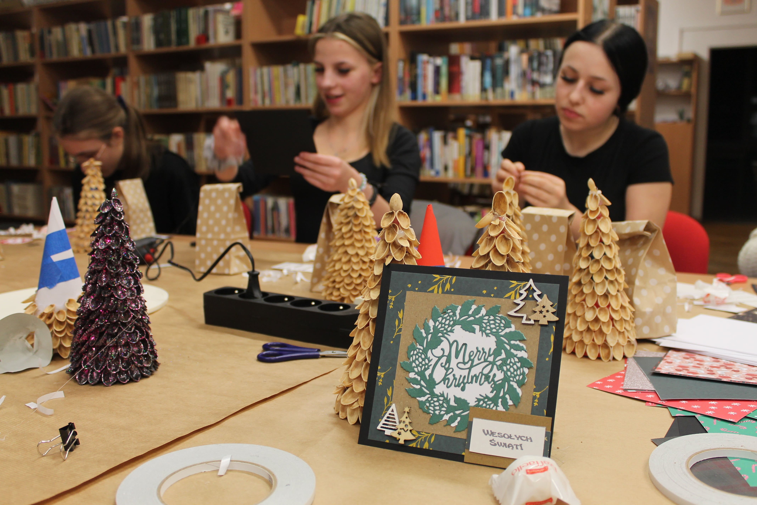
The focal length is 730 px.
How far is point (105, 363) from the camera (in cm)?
77.9
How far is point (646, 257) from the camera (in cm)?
92.1
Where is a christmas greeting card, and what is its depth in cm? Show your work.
Location: (460, 355)
Opposite edges: (360, 428), (566, 282)
Size in the image = √((566 − 360)² + (428 − 282)²) = 252 px
Actual size ≈ 22.2 cm
Depth = focal length × actual size / size in the image = 730 × 22.2 / 252 = 64.3 cm
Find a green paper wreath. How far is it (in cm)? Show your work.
Location: (501, 362)
Opposite edges: (406, 389), (522, 335)
Size in the image = √((522 − 406)² + (389 − 335)²) = 128 px
Actual size ≈ 11.3 cm
Depth = focal length × actual size / size in the image = 730 × 11.3 / 128 = 64.4 cm
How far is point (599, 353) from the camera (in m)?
0.878
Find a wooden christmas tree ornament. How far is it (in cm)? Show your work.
Location: (366, 322)
Opposite edges: (343, 418), (400, 197)
Size in the image = √((400 − 343)² + (418 − 197)²) = 228 px
Actual size ≈ 21.5 cm
Depth = focal length × actual size / size in the image = 730 × 21.5 / 228 = 68.8 cm
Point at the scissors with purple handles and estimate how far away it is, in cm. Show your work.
Location: (294, 353)
Opposite edges: (258, 354), (346, 354)
Size in the image = 346 − 258 = 88 px
Actual size ≈ 10.4 cm
Depth = focal length × actual size / size in the image = 730 × 10.4 / 88 = 86.3 cm
